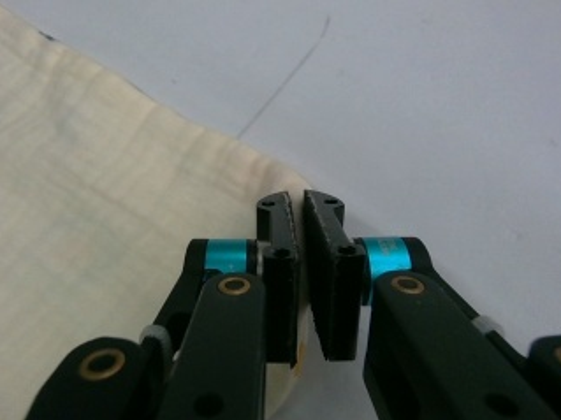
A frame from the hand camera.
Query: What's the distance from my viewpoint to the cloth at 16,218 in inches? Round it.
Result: 5 inches.
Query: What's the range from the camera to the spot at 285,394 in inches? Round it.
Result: Around 4 inches.
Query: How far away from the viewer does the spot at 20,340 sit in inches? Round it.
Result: Estimated at 4 inches.
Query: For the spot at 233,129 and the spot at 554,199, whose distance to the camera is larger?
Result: The spot at 233,129 is farther.
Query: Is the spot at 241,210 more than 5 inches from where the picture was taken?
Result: no
